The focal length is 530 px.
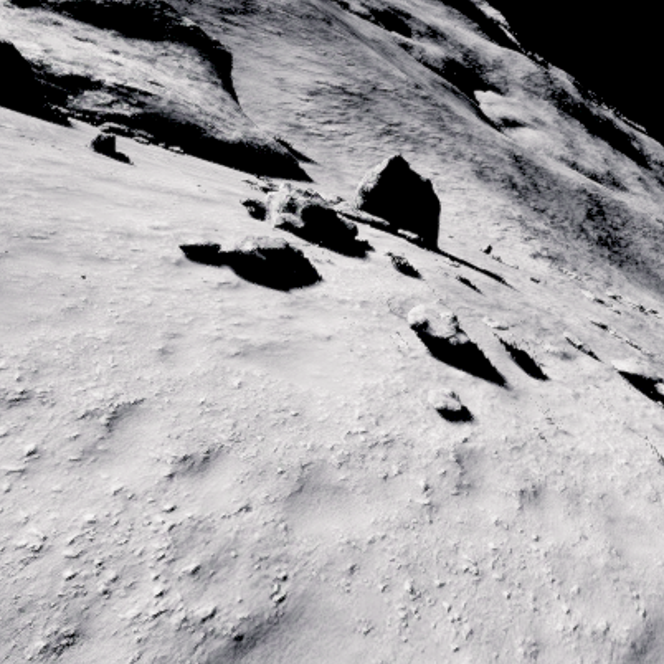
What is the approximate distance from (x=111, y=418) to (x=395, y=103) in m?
68.8

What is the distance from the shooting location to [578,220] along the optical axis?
69168mm

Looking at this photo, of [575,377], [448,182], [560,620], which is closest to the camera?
[560,620]

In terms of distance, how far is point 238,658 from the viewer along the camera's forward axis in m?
4.66

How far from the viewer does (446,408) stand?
7706 mm

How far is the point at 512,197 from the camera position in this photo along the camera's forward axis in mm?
58407

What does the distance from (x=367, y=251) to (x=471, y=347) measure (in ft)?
13.6

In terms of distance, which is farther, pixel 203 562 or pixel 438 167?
pixel 438 167

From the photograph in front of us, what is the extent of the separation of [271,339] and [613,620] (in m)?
5.79

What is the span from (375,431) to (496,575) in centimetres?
225

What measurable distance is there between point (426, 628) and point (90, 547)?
3.17 meters

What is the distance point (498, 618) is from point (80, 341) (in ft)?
19.7

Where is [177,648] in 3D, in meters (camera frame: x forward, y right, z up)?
(4.63, -1.18, -2.50)

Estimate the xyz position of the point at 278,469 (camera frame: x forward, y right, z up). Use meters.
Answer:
(6.27, -0.56, -1.54)

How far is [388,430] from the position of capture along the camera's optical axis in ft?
23.6

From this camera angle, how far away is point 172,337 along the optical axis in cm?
791

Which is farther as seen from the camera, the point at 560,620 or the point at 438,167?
the point at 438,167

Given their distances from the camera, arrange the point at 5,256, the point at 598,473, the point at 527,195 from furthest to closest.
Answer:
the point at 527,195
the point at 5,256
the point at 598,473

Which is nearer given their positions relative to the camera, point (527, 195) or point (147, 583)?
point (147, 583)

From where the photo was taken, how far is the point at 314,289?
404 inches

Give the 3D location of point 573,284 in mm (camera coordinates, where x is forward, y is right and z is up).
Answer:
(31440, 15369, 3010)

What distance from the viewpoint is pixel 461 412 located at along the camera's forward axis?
7900 mm

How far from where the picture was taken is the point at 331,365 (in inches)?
322
